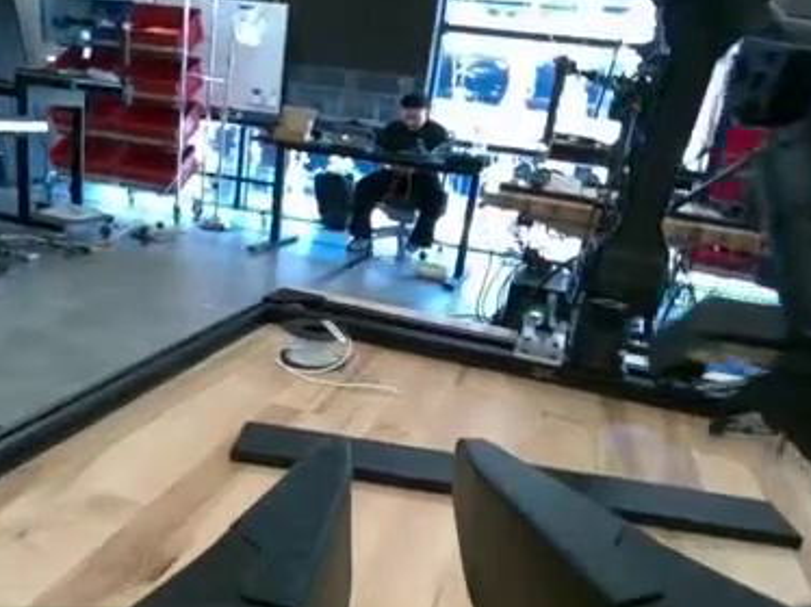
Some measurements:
What about the black strip near (671,508), within 10 inches of the jaw tips? Yes or no? no
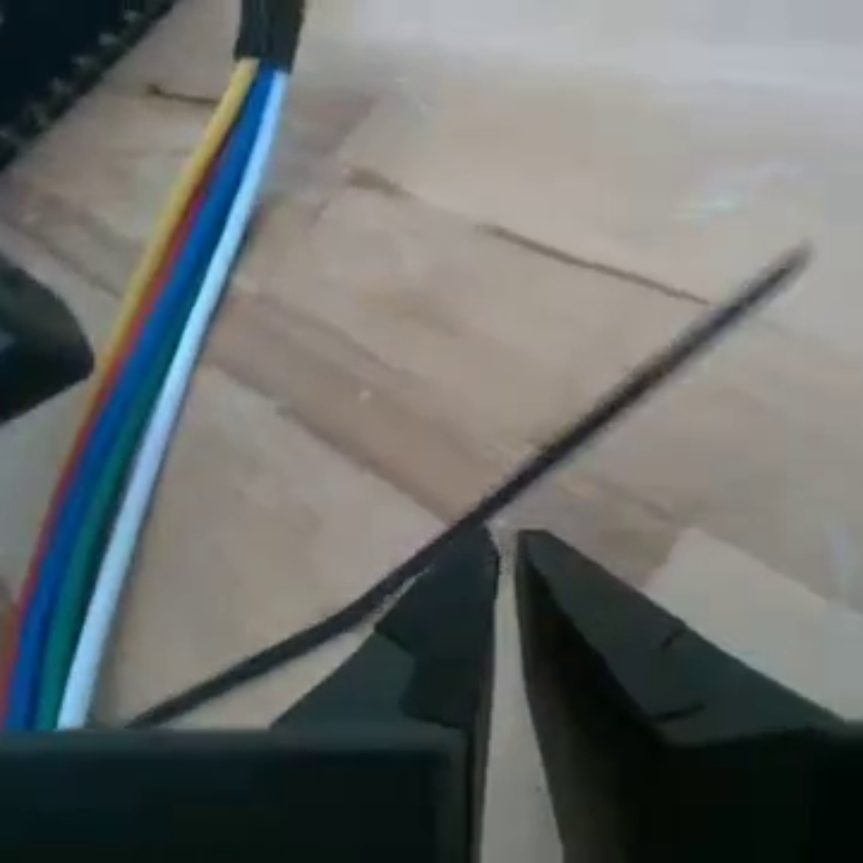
What about the black strip near (689,346), within 1 inch of the jaw tips? Yes or no? no
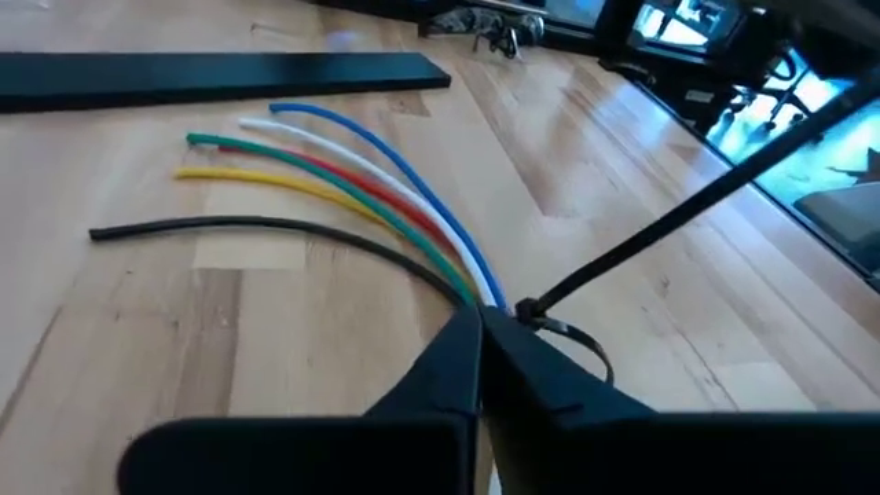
What about the black strip near (50,81), within 6 inches of the jaw tips? Yes or no? no
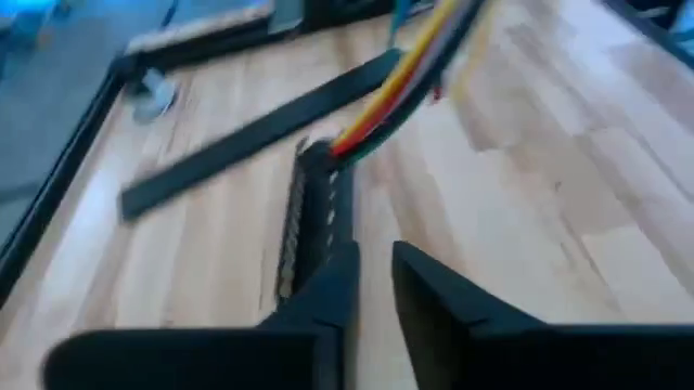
What about the black strip near (309,107), within 7 inches of the jaw tips? Yes or no? no
